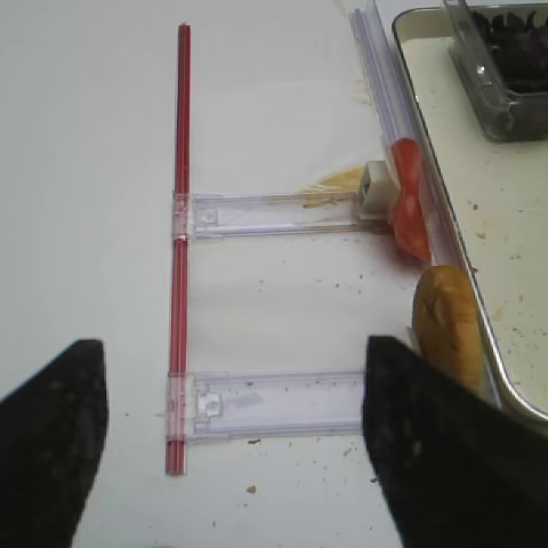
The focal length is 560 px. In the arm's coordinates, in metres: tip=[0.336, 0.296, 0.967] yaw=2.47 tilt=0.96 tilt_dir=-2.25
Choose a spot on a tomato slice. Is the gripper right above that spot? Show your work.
Tomato slice: at (409, 227)
Where the gripper would land: (227, 520)
Gap right in the picture ≈ 0.113 m
Gap up in the picture ≈ 0.160 m
Picture right, in the arm's axes = (cos(yaw), sin(yaw)) = (cos(2.47), sin(2.47)) = (-0.783, 0.622)
Picture up, in the arm's axes = (-sin(yaw), cos(yaw)) = (-0.622, -0.783)
Move = gap right × picture right + gap up × picture up = 0.113 × (-0.783, 0.622) + 0.160 × (-0.622, -0.783) = (-0.188, -0.055) m
Target = tip + move = (0.336, 0.296) + (-0.188, -0.055) = (0.148, 0.241) m
Length of the move = √((-0.188)² + (-0.055)²) = 0.196 m
Lined up (within 0.02 m)? 0.196 ≥ 0.02, so no
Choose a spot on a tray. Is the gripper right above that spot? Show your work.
Tray: at (518, 200)
Where the gripper would land: (227, 520)
Gap right in the picture ≈ 0.205 m
Gap up in the picture ≈ 0.202 m
Picture right, in the arm's axes = (cos(yaw), sin(yaw)) = (cos(2.47), sin(2.47)) = (-0.783, 0.622)
Picture up, in the arm's axes = (-sin(yaw), cos(yaw)) = (-0.622, -0.783)
Move = gap right × picture right + gap up × picture up = 0.205 × (-0.783, 0.622) + 0.202 × (-0.622, -0.783) = (-0.286, -0.031) m
Target = tip + move = (0.336, 0.296) + (-0.286, -0.031) = (0.050, 0.265) m
Length of the move = √((-0.286)² + (-0.031)²) = 0.288 m
Lined up (within 0.02 m)? 0.288 ≥ 0.02, so no
